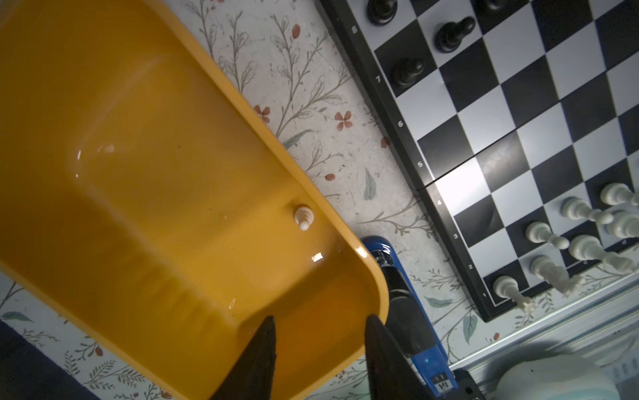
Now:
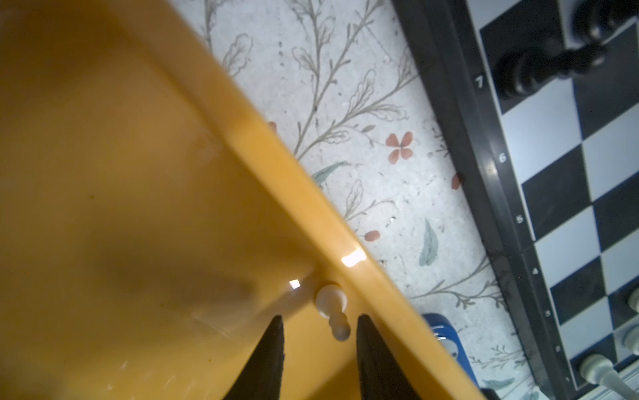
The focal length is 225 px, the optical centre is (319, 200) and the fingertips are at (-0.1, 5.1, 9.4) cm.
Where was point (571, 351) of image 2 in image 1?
[484, 271]
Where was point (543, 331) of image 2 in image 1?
[455, 251]
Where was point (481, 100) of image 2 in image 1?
[380, 90]
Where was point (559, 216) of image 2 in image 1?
[451, 163]
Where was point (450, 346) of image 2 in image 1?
[387, 258]
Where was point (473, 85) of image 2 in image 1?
[374, 81]
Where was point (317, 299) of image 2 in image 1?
[294, 211]
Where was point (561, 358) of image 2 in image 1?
[475, 275]
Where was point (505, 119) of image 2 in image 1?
[398, 100]
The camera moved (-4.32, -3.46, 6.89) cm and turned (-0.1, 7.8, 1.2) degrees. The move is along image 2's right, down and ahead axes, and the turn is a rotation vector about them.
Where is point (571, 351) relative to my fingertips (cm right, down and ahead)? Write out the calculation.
Same point in image 1: (484, 271)
Lens distortion: small
Corrected for the turn = (484, 271) rotated by (0.1, -7.8, -1.2) degrees = (442, 262)
Parallax in x = 442 - 571 = -129 px
Pixels from centre = 442 - 319 = 123 px
Depth = (focal length * move right - pixels from centre * move ahead) / parallax = (225 * (-4.32) - 123 * 6.89) / (-129) = (-972 - 847.47) / (-129) = -1819.47 / (-129) = 14.1 cm
Right of the camera ≈ 15.9 cm
Down from the camera ≈ 8.9 cm
From the fingertips = (right, down, depth) - fingertips = (15.9, 8.9, 14.1) - (-0.1, 5.1, 9.4) = (16.0, 3.8, 4.7) cm
Between the fingers? no
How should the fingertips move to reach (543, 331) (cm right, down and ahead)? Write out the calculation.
Same point in image 1: (455, 251)
Lens distortion: small
Corrected for the turn = (455, 251) rotated by (0.1, -7.8, -1.2) degrees = (417, 245)
Parallax in x = 417 - 543 = -126 px
Pixels from centre = 417 - 319 = 98 px
Depth = (focal length * move right - pixels from centre * move ahead) / parallax = (225 * (-4.32) - 98 * 6.89) / (-126) = (-972 - 675.22) / (-126) = -1647.22 / (-126) = 13.1 cm
Right of the camera ≈ 13.1 cm
Down from the camera ≈ 7.2 cm
From the fingertips = (right, down, depth) - fingertips = (13.1, 7.2, 13.1) - (-0.1, 5.1, 9.4) = (13.2, 2.1, 3.7) cm
Between the fingers? no
